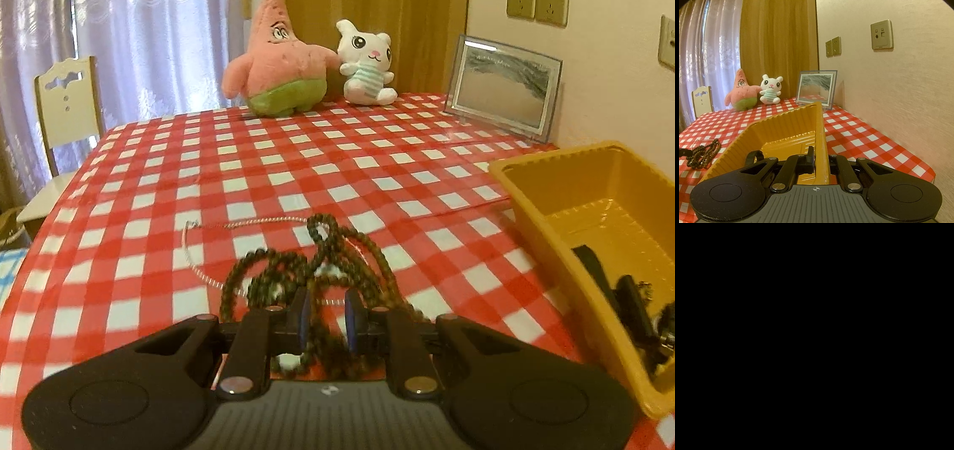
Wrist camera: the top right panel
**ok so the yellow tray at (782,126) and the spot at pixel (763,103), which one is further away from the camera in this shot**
spot at pixel (763,103)

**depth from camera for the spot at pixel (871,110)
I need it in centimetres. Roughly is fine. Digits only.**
39

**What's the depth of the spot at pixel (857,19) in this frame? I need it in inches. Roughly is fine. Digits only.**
13

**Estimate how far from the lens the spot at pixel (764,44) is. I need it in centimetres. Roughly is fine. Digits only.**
64

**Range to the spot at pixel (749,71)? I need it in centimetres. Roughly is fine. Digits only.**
67

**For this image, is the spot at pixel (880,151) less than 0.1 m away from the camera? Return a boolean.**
false

